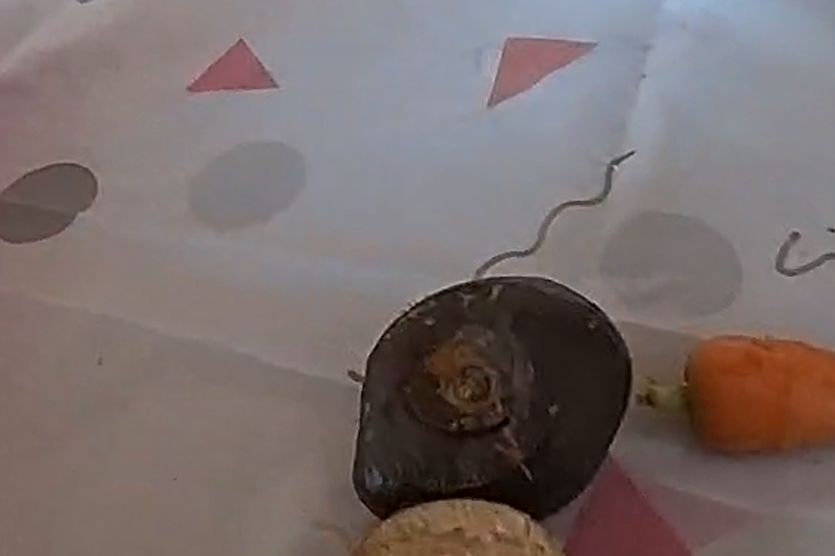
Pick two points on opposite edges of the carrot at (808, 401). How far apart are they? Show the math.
True span ≈ 1.9 cm
Opposite edges: (808, 344), (808, 448)
Apparent span = 448 - 344 = 104 px
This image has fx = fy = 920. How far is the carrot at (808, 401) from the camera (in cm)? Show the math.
Depth = focal length × true span / apparent span = 920 × 1.9 / 104 = 16.8 cm
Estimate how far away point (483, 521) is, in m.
0.133
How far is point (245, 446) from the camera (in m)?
0.172
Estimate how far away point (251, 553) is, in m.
0.159
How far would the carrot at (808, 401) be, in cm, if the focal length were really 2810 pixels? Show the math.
Depth = focal length × true span / apparent span = 2810 × 1.9 / 104 = 51.3 cm
